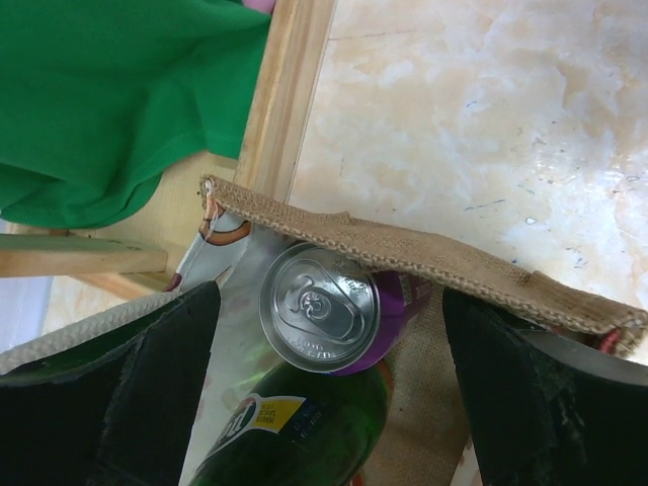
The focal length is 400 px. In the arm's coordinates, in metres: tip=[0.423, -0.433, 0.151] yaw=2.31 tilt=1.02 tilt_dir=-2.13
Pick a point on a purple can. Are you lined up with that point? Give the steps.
Purple can: pixel (324, 314)
Spot straight below the gripper: (341, 293)
Gap right in the picture: about -0.007 m
Gap up in the picture: about -0.008 m
Picture right, in the arm's axes = (cos(yaw), sin(yaw)) = (cos(2.31), sin(2.31)) = (-0.674, 0.739)
Picture up, in the arm's axes = (-sin(yaw), cos(yaw)) = (-0.739, -0.674)
Move = gap right * picture right + gap up * picture up = -0.007 * (-0.674, 0.739) + (-0.008) * (-0.739, -0.674) = (0.011, 0.000) m
Target = tip + move = (0.423, -0.433) + (0.011, 0.000) = (0.434, -0.433) m
Length of the move = sqrt(0.011^2 + 0.000^2) = 0.011 m
Lined up (within 0.02 m)? 0.011 < 0.02, so yes
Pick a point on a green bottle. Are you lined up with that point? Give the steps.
Green bottle: pixel (314, 430)
Spot straight below the gripper: (341, 293)
Gap right in the picture: about -0.015 m
Gap up in the picture: about -0.057 m
Picture right, in the arm's axes = (cos(yaw), sin(yaw)) = (cos(2.31), sin(2.31)) = (-0.674, 0.739)
Picture up, in the arm's axes = (-sin(yaw), cos(yaw)) = (-0.739, -0.674)
Move = gap right * picture right + gap up * picture up = -0.015 * (-0.674, 0.739) + (-0.057) * (-0.739, -0.674) = (0.052, 0.027) m
Target = tip + move = (0.423, -0.433) + (0.052, 0.027) = (0.475, -0.406) m
Length of the move = sqrt(0.052^2 + 0.027^2) = 0.059 m
Lined up (within 0.02 m)? 0.059 >= 0.02, so no
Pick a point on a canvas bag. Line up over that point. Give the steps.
Canvas bag: pixel (435, 265)
Spot straight below the gripper: (341, 293)
Gap right in the picture: about 0.042 m
Gap up in the picture: about 0.009 m
Picture right, in the arm's axes = (cos(yaw), sin(yaw)) = (cos(2.31), sin(2.31)) = (-0.674, 0.739)
Picture up, in the arm's axes = (-sin(yaw), cos(yaw)) = (-0.739, -0.674)
Move = gap right * picture right + gap up * picture up = 0.042 * (-0.674, 0.739) + 0.009 * (-0.739, -0.674) = (-0.035, 0.025) m
Target = tip + move = (0.423, -0.433) + (-0.035, 0.025) = (0.388, -0.408) m
Length of the move = sqrt((-0.035)^2 + 0.025^2) = 0.043 m
Already lined up (within 0.02 m)? 0.043 >= 0.02, so no
